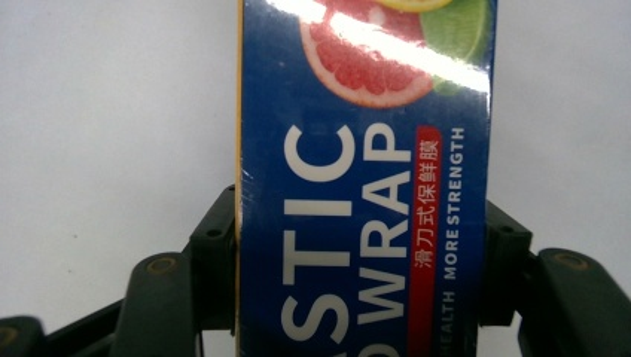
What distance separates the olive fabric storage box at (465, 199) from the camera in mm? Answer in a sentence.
I can't see the olive fabric storage box here.
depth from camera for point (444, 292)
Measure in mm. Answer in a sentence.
The camera is 62 mm from point (444, 292).
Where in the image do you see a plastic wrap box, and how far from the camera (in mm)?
(365, 179), 60 mm
